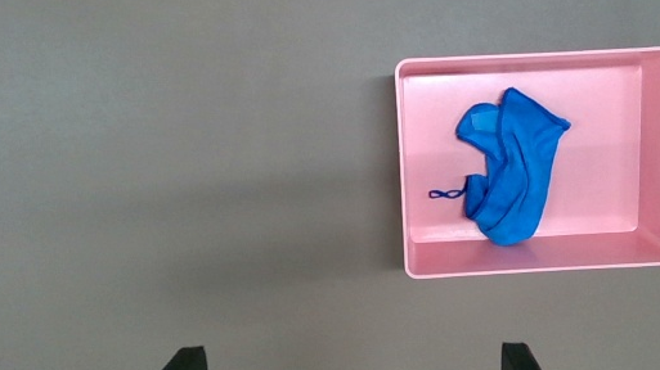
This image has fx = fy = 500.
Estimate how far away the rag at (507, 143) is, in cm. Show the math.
True size ~ 17.7 cm
Edges: (480, 231), (524, 93)
Apparent size = sqrt((524 - 480)**2 + (231 - 93)**2) = 145 px
Distance = focal length * true size / apparent size = 500 * 17.7 / 145 = 61.0 cm
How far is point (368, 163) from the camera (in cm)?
63.1
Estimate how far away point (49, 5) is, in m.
0.60
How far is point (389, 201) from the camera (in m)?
0.64
